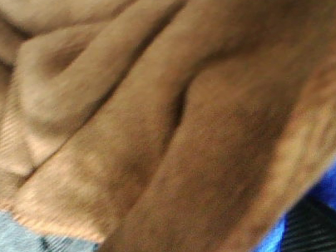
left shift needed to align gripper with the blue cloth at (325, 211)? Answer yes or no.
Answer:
no
